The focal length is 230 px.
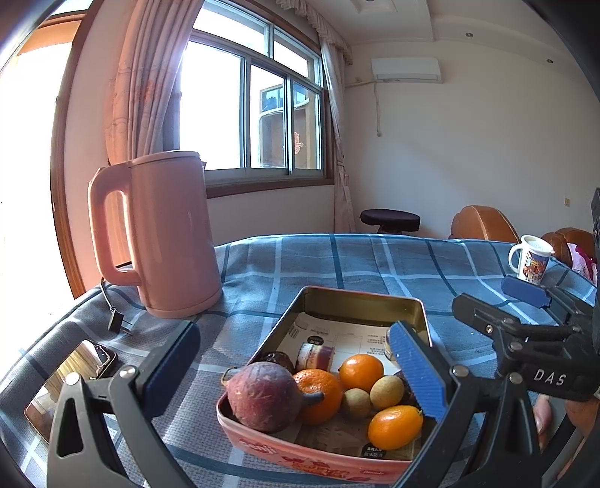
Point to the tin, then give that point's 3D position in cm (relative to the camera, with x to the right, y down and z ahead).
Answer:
(359, 300), at (8.1, 5.3, 26.9)

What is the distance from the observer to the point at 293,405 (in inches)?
4.56

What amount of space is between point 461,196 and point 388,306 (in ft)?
8.054

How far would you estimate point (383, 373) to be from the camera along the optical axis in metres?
0.176

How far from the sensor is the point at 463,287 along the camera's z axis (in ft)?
1.109

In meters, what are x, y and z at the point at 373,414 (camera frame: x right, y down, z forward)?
(0.067, 0.132, 0.151)

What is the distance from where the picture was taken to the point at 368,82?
1.987 m

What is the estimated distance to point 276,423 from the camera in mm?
107

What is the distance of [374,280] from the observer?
363 mm

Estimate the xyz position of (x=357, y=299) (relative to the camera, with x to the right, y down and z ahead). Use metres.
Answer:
(0.078, 0.052, 0.269)

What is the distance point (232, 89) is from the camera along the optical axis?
1.165m

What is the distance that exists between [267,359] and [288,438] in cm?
7.0

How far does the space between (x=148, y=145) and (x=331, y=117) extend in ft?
6.466

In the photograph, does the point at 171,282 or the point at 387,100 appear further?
the point at 387,100

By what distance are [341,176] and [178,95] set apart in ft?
6.065

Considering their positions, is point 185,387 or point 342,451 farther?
point 185,387

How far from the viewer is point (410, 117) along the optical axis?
192.6 cm

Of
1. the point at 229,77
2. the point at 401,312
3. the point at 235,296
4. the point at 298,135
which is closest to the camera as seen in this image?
the point at 401,312
